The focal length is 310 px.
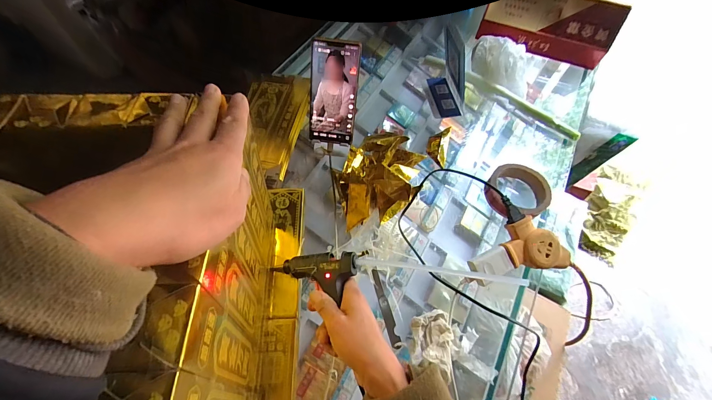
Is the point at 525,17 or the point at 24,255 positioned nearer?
the point at 24,255

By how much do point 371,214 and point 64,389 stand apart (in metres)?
0.411

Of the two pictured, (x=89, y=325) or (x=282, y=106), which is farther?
(x=282, y=106)

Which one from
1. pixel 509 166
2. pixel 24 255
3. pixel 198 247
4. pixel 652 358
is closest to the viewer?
pixel 24 255

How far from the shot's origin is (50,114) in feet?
0.791

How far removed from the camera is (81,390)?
11.8cm

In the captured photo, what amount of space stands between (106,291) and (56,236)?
0.026 m

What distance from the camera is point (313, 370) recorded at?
50.9 centimetres

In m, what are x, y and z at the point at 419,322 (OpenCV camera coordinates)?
(0.086, 0.164, 0.415)

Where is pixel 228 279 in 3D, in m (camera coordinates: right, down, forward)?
(-0.095, 0.059, 0.229)

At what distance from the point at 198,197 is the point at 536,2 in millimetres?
824

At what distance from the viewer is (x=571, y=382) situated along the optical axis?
3.710 ft

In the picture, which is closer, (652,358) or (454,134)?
(454,134)

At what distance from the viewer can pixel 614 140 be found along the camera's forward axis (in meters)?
0.659

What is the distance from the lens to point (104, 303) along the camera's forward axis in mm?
117

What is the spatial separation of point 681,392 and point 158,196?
1.770 meters

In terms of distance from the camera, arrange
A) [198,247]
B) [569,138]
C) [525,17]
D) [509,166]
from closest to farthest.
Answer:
[198,247]
[509,166]
[569,138]
[525,17]

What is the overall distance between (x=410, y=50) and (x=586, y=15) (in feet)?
1.270

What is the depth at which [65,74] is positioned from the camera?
1890mm

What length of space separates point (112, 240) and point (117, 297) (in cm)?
2.3

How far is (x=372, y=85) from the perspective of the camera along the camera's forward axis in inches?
28.74

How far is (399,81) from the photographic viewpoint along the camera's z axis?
2.601 ft

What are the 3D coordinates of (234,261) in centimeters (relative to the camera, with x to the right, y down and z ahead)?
(-9.6, 4.9, 24.4)
